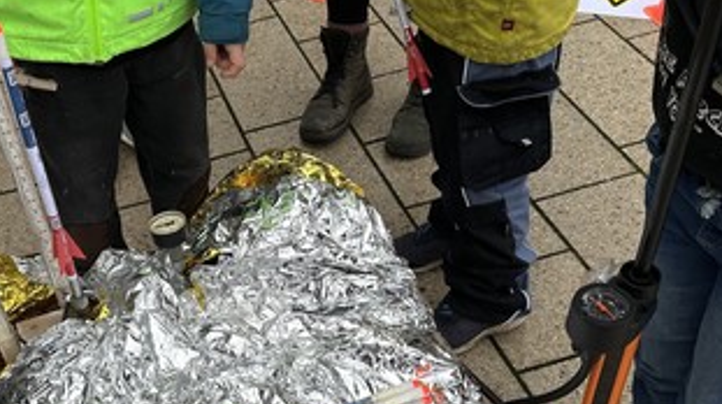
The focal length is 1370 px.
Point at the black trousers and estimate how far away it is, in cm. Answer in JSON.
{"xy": [103, 114], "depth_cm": 194.5}
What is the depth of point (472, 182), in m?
1.977
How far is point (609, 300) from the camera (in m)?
1.400
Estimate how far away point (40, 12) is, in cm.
181.5
